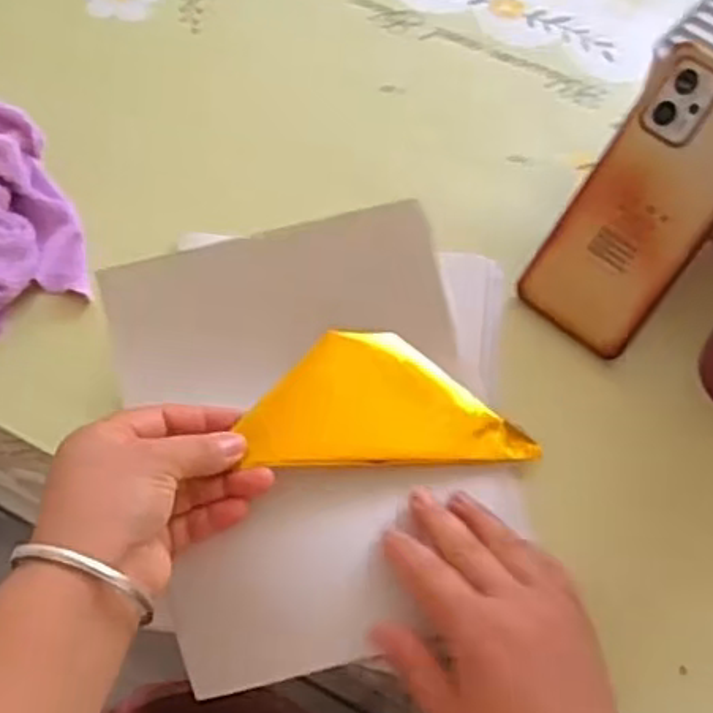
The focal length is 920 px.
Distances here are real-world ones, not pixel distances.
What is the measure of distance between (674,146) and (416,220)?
14.6 cm

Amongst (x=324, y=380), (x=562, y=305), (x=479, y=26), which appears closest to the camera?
(x=324, y=380)

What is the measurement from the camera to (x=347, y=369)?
48.9 centimetres

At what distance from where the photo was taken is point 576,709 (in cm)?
37.9

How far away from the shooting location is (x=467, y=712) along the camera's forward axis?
0.390 m

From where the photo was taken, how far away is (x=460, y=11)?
27.14 inches

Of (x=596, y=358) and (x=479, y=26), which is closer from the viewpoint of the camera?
(x=596, y=358)

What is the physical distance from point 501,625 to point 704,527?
0.506ft

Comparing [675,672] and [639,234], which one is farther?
[639,234]

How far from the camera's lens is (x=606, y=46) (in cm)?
66.5

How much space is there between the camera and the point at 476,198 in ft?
1.976

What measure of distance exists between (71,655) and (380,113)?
418 millimetres

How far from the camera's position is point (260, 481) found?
46.2 centimetres

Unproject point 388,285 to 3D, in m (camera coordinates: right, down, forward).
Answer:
(0.018, -0.039, 0.521)

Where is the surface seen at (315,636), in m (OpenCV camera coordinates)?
(-0.020, 0.141, 0.452)

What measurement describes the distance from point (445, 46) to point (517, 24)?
57 millimetres

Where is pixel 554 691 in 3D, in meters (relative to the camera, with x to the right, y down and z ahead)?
(0.084, 0.142, 0.378)

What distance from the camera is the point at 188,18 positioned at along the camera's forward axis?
68.9cm

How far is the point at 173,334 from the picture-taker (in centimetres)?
52.4

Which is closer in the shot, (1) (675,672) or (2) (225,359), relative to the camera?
(1) (675,672)

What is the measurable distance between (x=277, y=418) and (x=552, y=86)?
0.335 metres

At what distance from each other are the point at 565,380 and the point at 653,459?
0.069 meters

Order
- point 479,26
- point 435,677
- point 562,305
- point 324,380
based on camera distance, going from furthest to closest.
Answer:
point 479,26
point 562,305
point 324,380
point 435,677
